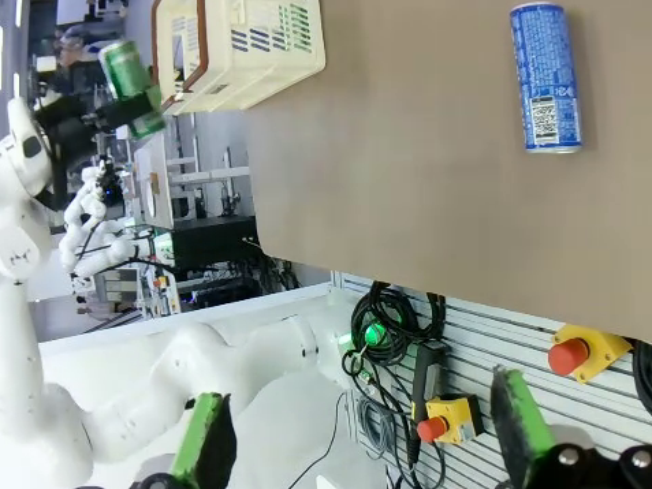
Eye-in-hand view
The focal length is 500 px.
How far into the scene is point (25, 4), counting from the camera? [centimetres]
552.8 cm
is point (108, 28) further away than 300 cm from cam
yep
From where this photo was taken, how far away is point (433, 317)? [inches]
32.9 in
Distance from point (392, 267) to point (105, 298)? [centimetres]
499.1 cm
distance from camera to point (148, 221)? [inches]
133.0 in
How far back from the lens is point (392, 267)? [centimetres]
70.4 cm
